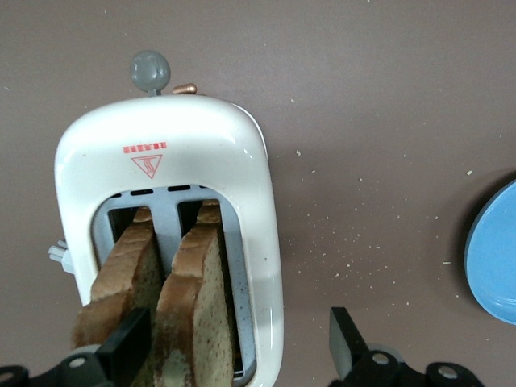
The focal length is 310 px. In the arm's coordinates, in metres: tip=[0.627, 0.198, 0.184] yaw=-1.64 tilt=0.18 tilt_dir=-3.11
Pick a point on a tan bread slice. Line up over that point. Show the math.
Tan bread slice: pixel (194, 355)
Going straight down, the gripper lands at: (243, 282)
Offset right in the picture ≈ -0.017 m
Offset up in the picture ≈ 0.005 m (measured parallel to the ground, though from here the point appears below the landing spot)
Picture right, in the arm's axes = (cos(yaw), sin(yaw)) = (cos(-1.64), sin(-1.64)) = (-0.069, -0.998)
Picture up, in the arm's axes = (-sin(yaw), cos(yaw)) = (0.998, -0.069)
Move = offset right × picture right + offset up × picture up = -0.017 × (-0.069, -0.998) + 0.005 × (0.998, -0.069) = (0.006, 0.017) m
Goal = tip + move = (0.627, 0.198) + (0.006, 0.017) = (0.633, 0.215) m
Distance to move = √(0.006² + 0.017²) = 0.018 m
Already lined up (within 0.02 m)? 0.018 < 0.02, so yes
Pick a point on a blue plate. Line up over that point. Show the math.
Blue plate: pixel (492, 239)
Going straight down, the gripper lands at: (243, 282)
Offset right in the picture ≈ 0.286 m
Offset up in the picture ≈ -0.045 m (measured parallel to the ground, though from here the point appears above the landing spot)
Picture right, in the arm's axes = (cos(yaw), sin(yaw)) = (cos(-1.64), sin(-1.64)) = (-0.069, -0.998)
Picture up, in the arm's axes = (-sin(yaw), cos(yaw)) = (0.998, -0.069)
Move = offset right × picture right + offset up × picture up = 0.286 × (-0.069, -0.998) + (-0.045) × (0.998, -0.069) = (-0.065, -0.282) m
Goal = tip + move = (0.627, 0.198) + (-0.065, -0.282) = (0.562, -0.084) m
Distance to move = √((-0.065)² + (-0.282)²) = 0.289 m
Already lined up (within 0.02 m)? 0.289 ≥ 0.02, so no
